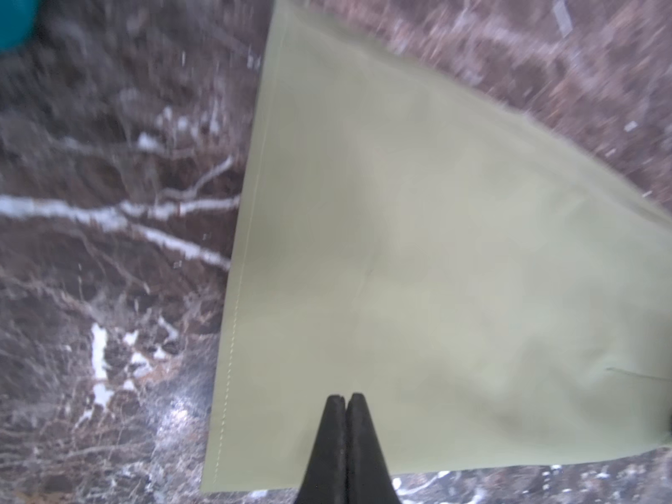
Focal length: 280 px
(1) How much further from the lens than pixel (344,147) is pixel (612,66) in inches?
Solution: by 2.1 inches
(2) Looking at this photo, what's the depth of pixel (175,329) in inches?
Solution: Roughly 6.1 inches.
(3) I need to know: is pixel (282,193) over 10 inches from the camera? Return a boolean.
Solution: False
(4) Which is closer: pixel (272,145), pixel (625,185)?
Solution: Pixel (272,145), I think.
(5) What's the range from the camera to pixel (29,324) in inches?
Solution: Pixel (29,324) sits about 5.5 inches away.
